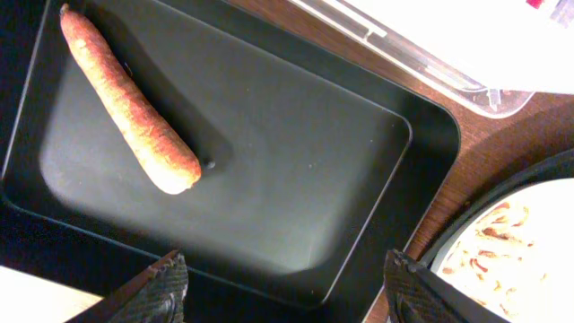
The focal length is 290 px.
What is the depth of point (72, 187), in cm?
20.1
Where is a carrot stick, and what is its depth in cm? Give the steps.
Location: (130, 113)
Endpoints: (60, 21), (189, 189)
Span in the image = sqrt((189 - 60)**2 + (189 - 21)**2) = 212 px
Actual span ~ 12.6 cm
Distance from the camera = focal length * actual span / span in the image = 290 * 12.6 / 212 = 17.2 cm
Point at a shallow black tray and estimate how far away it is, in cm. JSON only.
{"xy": [268, 179], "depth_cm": 21.0}
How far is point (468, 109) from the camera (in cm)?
21.1
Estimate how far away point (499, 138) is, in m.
0.217
